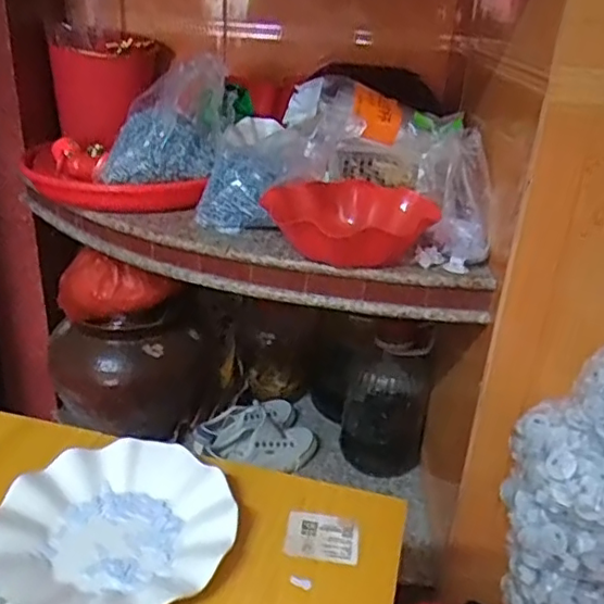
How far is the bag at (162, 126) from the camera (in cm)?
97.1
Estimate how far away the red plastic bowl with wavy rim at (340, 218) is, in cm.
87.1
